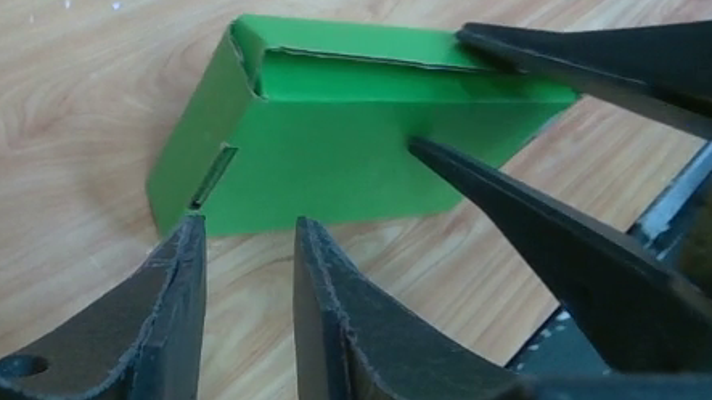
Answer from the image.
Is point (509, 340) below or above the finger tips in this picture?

Below.

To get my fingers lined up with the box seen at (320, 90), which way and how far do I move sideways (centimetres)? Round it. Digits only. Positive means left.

-2

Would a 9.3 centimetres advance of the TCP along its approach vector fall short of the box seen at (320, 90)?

No.

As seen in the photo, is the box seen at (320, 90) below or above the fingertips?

Above.

